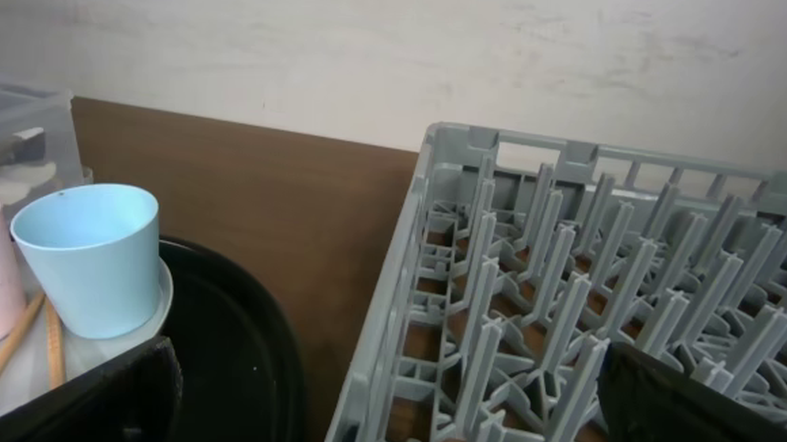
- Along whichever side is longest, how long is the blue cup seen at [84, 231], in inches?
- The physical length of the blue cup seen at [84, 231] comes to roughly 3.8 in.
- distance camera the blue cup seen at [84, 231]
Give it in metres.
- The range from the camera to the blue cup seen at [84, 231] is 0.289 m.
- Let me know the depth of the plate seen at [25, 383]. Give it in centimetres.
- The camera sees the plate seen at [25, 383] at a depth of 26.4 cm.
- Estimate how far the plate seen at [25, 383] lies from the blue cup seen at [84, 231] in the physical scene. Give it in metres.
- The blue cup seen at [84, 231] and the plate seen at [25, 383] are 0.096 m apart.
